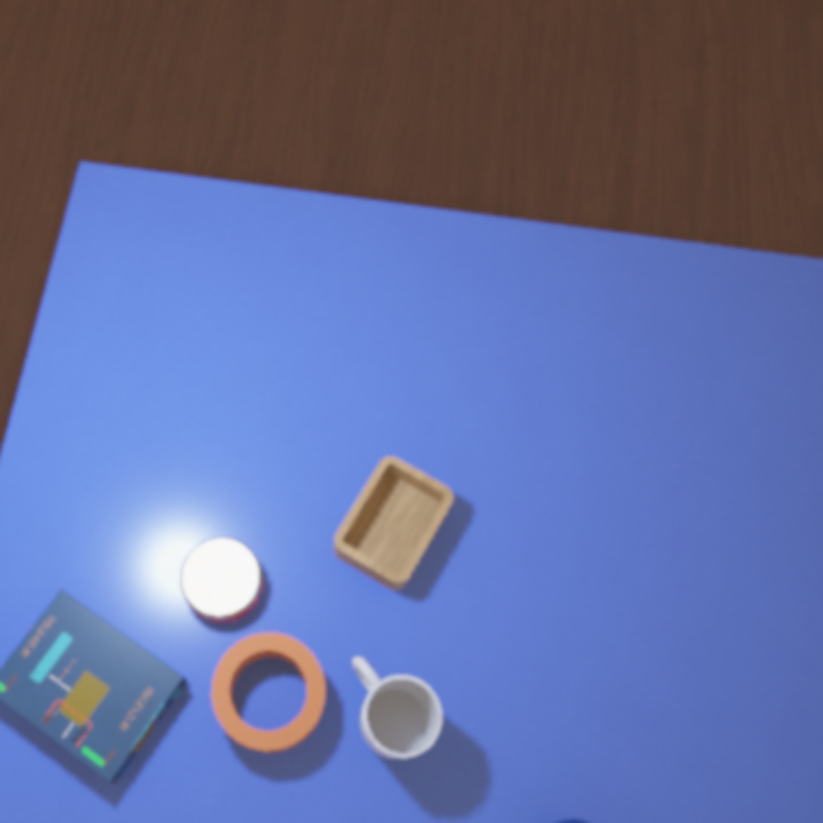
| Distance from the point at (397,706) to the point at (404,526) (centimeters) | 18.6 |
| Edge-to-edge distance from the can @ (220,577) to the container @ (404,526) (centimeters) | 8.0 |
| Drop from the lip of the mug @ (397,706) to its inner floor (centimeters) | 8.2 |
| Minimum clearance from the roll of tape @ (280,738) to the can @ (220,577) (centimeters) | 2.7 |
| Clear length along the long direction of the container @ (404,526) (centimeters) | 10.0 |
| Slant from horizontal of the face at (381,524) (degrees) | 0 |
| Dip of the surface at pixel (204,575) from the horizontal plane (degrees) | 0 |
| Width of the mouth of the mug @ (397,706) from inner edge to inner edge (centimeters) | 6.8 |
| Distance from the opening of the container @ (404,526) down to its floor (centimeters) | 3.5 |
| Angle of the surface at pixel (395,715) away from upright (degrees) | 90 |
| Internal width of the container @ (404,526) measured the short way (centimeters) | 7.0 |
